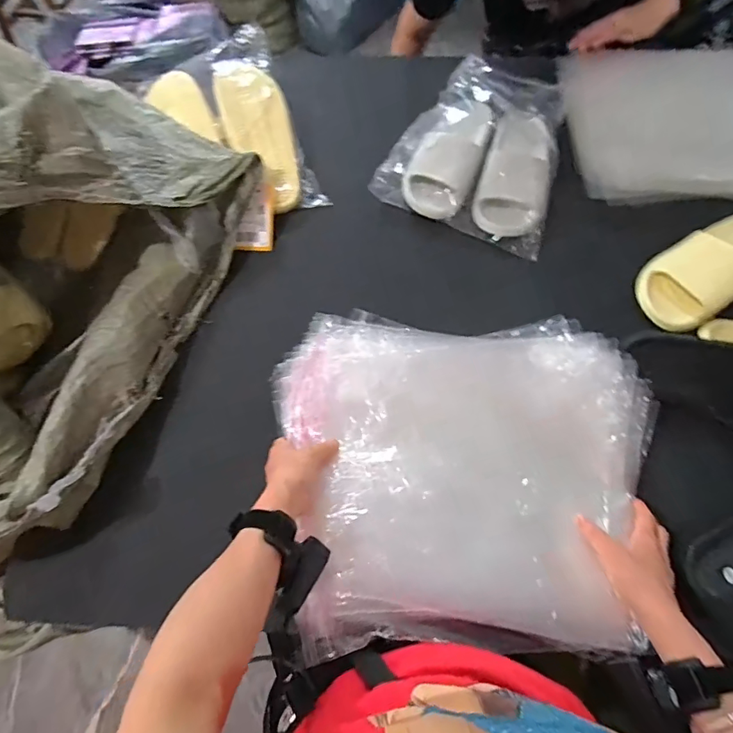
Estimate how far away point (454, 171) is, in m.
0.718
